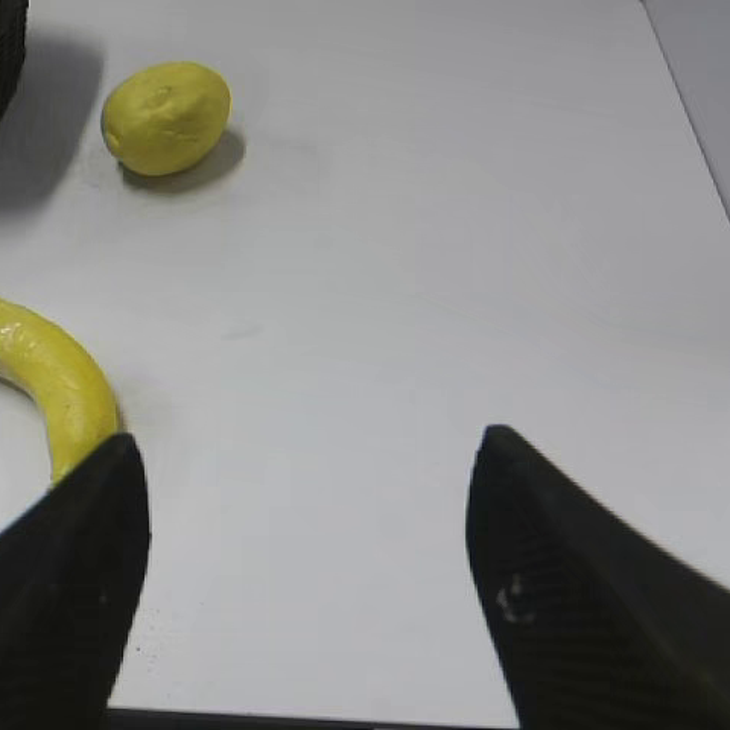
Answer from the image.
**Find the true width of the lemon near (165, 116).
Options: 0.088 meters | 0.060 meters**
0.088 meters

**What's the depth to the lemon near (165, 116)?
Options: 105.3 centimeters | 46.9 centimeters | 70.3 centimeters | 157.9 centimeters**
46.9 centimeters

